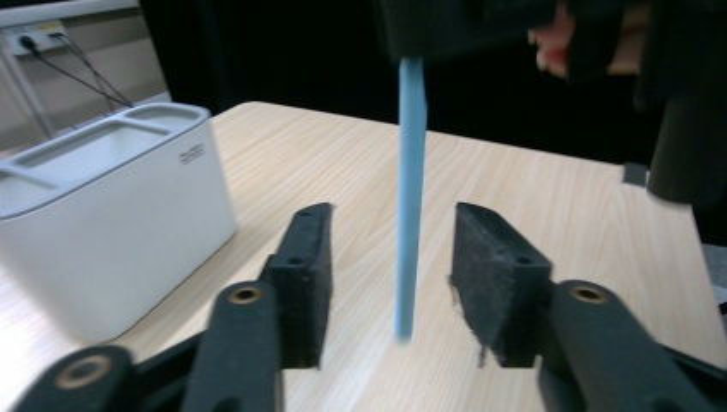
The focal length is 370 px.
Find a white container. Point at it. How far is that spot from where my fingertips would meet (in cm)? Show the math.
Where the fingertips would meet: at (395, 230), depth ≈ 11.4 cm
White container: at (117, 218), depth ≈ 22.4 cm
Forward = object depth − fingertip depth = 22.4 − 11.4 = 11.0 cm
Right of the fingertips ≈ -15.9 cm
Down from the fingertips ≈ 0.0 cm
Distance = √(forward² + right² + down²) = √(11.0² + (-15.9)² + 0.0²) = 19.3 cm
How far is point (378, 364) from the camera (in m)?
0.231
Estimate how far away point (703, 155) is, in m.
0.129
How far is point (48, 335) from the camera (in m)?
0.256
